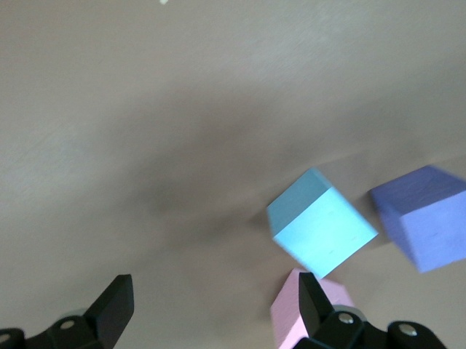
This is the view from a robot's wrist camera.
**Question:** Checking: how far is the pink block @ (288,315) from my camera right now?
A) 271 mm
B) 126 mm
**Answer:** A

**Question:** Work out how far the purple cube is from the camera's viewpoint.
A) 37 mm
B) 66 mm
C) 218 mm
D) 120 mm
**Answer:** C

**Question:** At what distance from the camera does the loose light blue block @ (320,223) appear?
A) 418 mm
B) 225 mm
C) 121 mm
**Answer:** B

